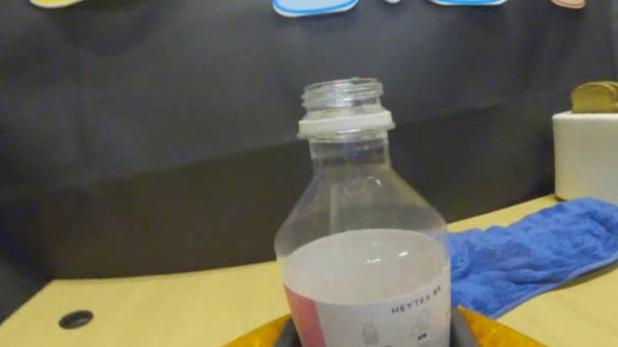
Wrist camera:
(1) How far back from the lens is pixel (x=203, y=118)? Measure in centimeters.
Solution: 44.9 centimeters.
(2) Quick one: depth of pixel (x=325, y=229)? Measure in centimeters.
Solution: 10.7 centimeters.
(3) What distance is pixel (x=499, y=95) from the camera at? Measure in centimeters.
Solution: 47.5 centimeters.
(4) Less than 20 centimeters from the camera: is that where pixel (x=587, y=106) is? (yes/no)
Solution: No.
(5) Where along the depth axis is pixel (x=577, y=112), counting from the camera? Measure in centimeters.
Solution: 42.8 centimeters.
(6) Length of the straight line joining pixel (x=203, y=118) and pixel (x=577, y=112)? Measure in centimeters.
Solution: 56.0 centimeters.
